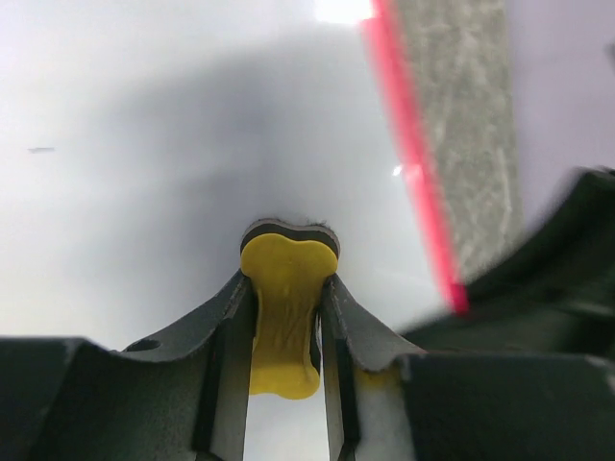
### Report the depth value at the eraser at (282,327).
It's 14 centimeters away.

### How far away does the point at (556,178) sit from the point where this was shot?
That's 58 centimeters.

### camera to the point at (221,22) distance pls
It's roughly 12 centimeters from the lens.

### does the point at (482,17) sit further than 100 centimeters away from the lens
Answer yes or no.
no

